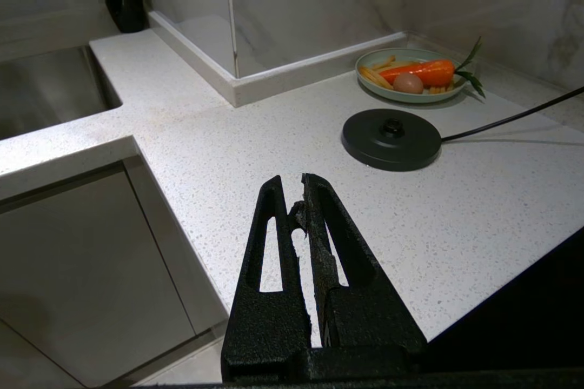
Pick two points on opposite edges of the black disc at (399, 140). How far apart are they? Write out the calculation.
True size ≈ 14.0 cm
Endpoints: (342, 131), (440, 148)
Size in the image = √((440 − 342)² + (148 − 131)²) = 99 px
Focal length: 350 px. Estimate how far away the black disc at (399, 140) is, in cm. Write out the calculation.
Depth = focal length × true size / size in the image = 350 × 14.0 / 99 = 49.5 cm
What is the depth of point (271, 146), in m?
0.534
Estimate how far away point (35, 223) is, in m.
0.587
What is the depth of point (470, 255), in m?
0.381
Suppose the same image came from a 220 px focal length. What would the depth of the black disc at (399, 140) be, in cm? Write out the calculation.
Depth = focal length × true size / size in the image = 220 × 14.0 / 99 = 31.1 cm
